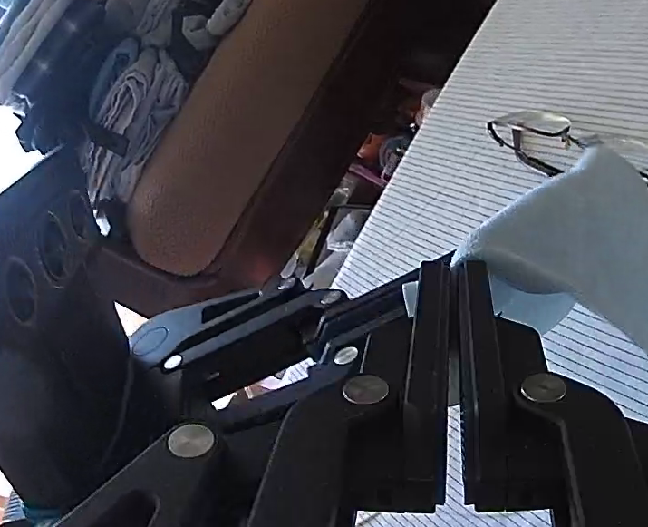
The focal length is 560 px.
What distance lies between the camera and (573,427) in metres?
0.070

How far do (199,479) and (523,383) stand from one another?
0.162 ft

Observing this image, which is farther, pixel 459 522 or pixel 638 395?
pixel 459 522

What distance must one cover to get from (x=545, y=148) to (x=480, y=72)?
105 mm

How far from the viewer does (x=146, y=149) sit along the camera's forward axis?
33.60 inches

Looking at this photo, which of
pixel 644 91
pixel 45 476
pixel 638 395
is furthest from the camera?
pixel 644 91

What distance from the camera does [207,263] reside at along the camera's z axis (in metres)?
0.870

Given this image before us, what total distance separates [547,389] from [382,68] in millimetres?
872

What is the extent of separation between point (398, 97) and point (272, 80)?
23.9 cm

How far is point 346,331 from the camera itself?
0.146 meters

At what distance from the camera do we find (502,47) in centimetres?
37.6

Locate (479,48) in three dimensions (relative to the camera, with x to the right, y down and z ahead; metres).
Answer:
(0.118, -0.164, 0.396)

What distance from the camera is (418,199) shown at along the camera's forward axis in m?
0.389

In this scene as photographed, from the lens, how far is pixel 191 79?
0.850 metres

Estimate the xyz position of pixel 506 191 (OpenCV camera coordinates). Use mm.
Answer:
(110, -42, 327)

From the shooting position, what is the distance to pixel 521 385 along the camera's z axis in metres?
0.081

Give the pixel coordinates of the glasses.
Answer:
(570, 137)

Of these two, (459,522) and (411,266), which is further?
(411,266)
